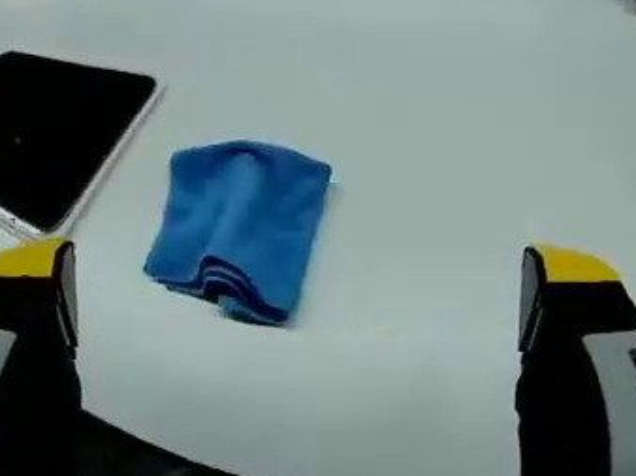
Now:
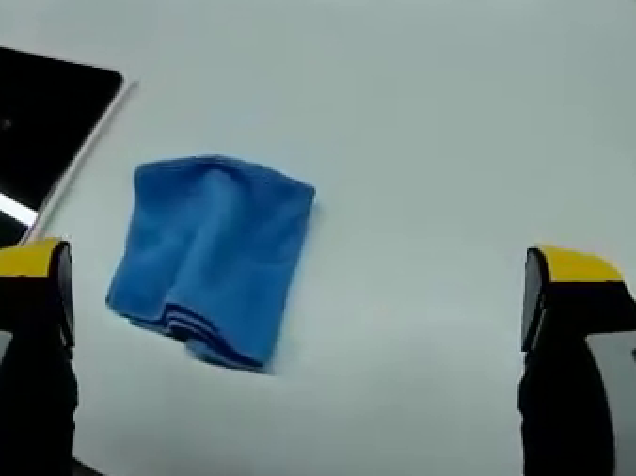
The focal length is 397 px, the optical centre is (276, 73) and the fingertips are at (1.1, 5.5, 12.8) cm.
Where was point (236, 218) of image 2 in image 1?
[261, 192]
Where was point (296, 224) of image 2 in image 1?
[314, 198]
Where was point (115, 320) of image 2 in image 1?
[152, 286]
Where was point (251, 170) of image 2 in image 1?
[274, 152]
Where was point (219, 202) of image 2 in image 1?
[247, 179]
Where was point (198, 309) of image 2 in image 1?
[234, 261]
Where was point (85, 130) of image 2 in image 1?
[121, 126]
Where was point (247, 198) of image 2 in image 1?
[271, 176]
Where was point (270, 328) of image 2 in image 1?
[292, 287]
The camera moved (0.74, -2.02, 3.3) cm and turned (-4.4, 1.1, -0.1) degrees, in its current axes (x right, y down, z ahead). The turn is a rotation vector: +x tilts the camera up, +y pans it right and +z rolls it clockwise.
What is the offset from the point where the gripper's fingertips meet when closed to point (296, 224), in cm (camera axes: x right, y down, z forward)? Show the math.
In image 1: (314, 198)
Lens distortion: small
Corrected for the turn = (314, 198) rotated by (4.4, -1.1, 0.1) degrees = (305, 165)
Parallax in y = 165 - 224 = -59 px
Pixels from centre = 165 - 73 = 92 px
Depth = (focal length * move down - pixels from centre * move ahead) / parallax = (397 * (-2.02) - 92 * 3.3) / (-59) = (-801.94 - 303.6) / (-59) = -1105.54 / (-59) = 18.7 cm
Right of the camera ~ 1.0 cm
Down from the camera ~ 7.5 cm
From the fingertips = (right, down, depth) - fingertips = (1.0, 7.5, 18.7) - (1.1, 5.5, 12.8) = (-0.1, 2.0, 5.9) cm
Between the fingers? no
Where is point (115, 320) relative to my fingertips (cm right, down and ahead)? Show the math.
In image 1: (152, 286)
Lens distortion: too large to triangulate
Depth ~ 15.1 cm
Right of the camera ~ -7.7 cm
Down from the camera ~ 11.8 cm
From the fingertips = (right, down, depth) - fingertips = (-7.7, 11.8, 15.1) - (1.1, 5.5, 12.8) = (-8.8, 6.3, 2.3) cm
Between the fingers? no
